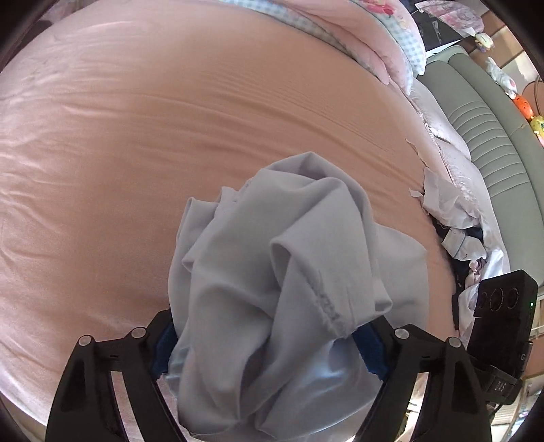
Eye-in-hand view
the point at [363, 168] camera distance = 9.4 inches
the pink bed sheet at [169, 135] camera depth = 5.8 inches
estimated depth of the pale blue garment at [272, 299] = 2.8 inches
